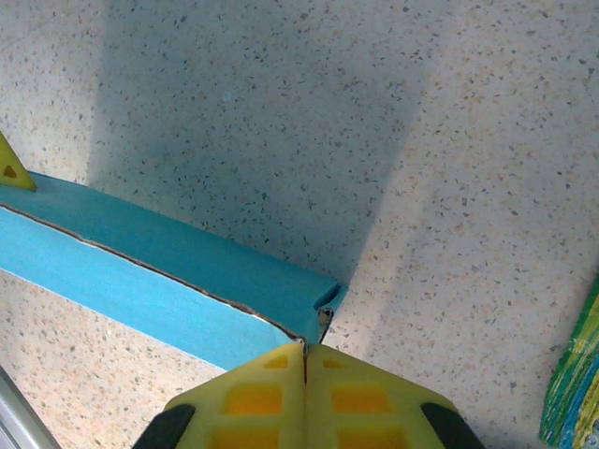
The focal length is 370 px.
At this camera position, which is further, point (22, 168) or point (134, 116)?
point (134, 116)

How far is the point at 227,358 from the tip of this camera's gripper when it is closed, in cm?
2.9

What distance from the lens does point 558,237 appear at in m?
0.21

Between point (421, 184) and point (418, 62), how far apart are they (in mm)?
74

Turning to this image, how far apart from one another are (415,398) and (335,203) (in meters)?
0.17

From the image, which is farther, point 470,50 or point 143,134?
point 143,134

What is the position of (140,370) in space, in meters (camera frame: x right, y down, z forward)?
(-0.117, 0.104, 0.266)

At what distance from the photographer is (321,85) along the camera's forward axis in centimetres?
23.2

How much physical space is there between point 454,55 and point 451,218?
9.7 centimetres

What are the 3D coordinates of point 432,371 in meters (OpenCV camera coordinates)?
(0.081, 0.088, 0.223)

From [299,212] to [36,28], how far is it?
0.819 ft

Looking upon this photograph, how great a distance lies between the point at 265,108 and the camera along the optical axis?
241mm

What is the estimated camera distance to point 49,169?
0.28 metres

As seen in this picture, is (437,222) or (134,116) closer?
(437,222)

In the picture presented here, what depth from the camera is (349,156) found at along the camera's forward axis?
230mm

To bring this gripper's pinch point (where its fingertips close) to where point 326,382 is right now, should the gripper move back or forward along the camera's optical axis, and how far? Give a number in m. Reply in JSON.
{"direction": "back", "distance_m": 0.021}

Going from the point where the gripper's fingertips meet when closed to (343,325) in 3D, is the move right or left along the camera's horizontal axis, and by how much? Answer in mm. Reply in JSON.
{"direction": "right", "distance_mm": 26}

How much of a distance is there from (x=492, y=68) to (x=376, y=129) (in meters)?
0.07

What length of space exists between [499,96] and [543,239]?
0.09 m

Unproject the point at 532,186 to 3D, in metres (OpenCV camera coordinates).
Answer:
(0.133, -0.024, 0.209)

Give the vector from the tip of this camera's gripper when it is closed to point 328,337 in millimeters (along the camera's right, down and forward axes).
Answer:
(16, 36, 143)

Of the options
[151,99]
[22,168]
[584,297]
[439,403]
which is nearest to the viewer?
[439,403]

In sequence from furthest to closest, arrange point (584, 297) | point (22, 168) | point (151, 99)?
point (151, 99) → point (584, 297) → point (22, 168)

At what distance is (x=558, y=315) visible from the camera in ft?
0.68

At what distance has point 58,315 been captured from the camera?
0.918 feet

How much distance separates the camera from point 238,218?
24.7 centimetres

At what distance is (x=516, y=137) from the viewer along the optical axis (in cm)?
21.0
